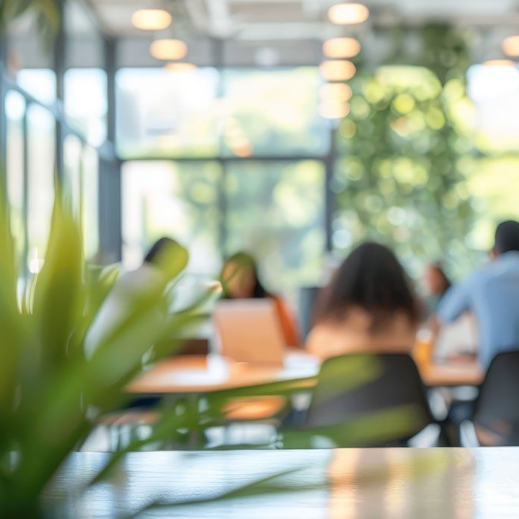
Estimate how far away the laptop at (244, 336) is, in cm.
392.4
